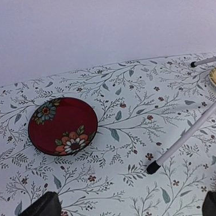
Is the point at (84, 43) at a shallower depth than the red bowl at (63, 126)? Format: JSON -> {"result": false}
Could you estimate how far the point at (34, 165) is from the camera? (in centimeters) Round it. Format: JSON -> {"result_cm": 37}
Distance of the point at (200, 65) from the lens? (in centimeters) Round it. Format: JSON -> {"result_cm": 61}
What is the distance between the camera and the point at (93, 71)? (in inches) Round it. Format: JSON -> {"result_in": 22}
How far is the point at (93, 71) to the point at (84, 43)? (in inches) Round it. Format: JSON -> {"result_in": 4}
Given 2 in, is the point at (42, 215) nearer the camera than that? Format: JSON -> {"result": false}
